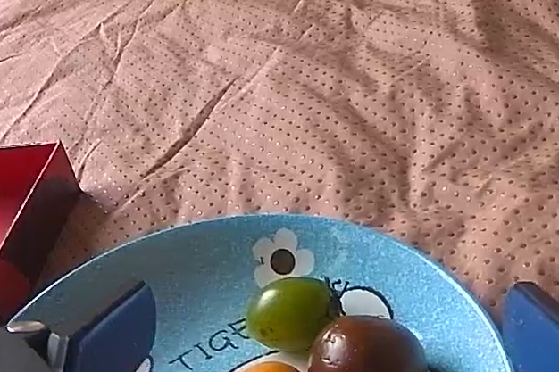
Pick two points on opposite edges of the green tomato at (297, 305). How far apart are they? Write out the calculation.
True size: about 3.2 cm
Endpoints: (263, 343), (321, 280)
Apparent size = sqrt((321 - 263)^2 + (343 - 280)^2) = 86 px
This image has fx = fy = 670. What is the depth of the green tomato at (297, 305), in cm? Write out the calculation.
Distance from the camera = focal length * true size / apparent size = 670 * 3.2 / 86 = 24.9 cm
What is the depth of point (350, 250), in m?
0.262
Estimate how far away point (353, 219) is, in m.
0.286
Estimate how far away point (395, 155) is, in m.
0.324
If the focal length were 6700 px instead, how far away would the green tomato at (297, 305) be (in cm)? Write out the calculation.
Distance from the camera = focal length * true size / apparent size = 6700 * 3.2 / 86 = 249.3 cm
